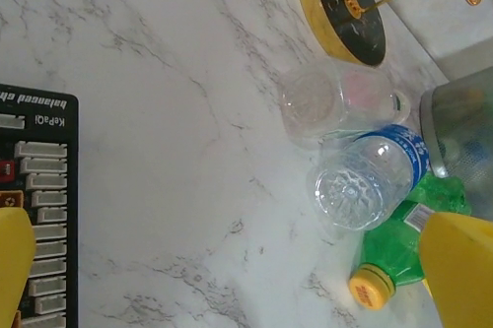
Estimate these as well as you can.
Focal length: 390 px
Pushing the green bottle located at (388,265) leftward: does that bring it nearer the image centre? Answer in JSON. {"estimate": "yes"}
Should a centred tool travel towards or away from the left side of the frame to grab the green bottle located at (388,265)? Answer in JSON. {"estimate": "away from"}
